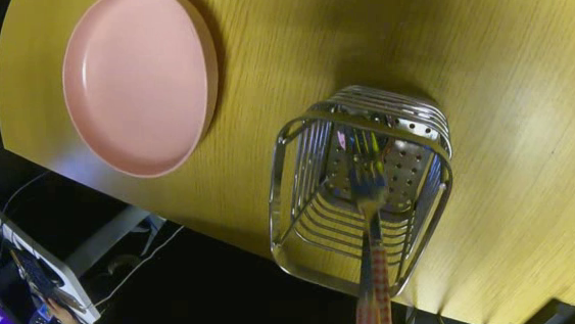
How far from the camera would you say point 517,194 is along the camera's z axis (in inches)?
7.82

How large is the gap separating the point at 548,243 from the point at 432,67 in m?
0.18

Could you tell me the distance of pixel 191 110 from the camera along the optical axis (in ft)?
0.92

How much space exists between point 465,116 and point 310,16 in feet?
0.42

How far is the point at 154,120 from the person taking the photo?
0.995 feet

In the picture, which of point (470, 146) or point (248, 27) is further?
point (248, 27)

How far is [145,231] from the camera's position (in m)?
1.65

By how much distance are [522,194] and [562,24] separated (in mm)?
147

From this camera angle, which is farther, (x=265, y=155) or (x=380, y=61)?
(x=265, y=155)

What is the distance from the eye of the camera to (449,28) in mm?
177

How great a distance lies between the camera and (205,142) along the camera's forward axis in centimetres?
29.6

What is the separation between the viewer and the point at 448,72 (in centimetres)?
19.0

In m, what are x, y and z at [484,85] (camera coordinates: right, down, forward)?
(0.118, -0.063, 0.182)

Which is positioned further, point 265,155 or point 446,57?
point 265,155

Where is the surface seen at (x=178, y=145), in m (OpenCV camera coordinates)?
(-0.101, -0.021, 0.301)

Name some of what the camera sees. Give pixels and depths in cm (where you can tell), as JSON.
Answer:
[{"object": "plate", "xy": [139, 79], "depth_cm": 29.0}, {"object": "holder", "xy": [404, 172], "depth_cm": 21.8}, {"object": "fork", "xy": [369, 309]}]

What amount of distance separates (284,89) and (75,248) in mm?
1131

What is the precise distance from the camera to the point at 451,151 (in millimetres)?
204
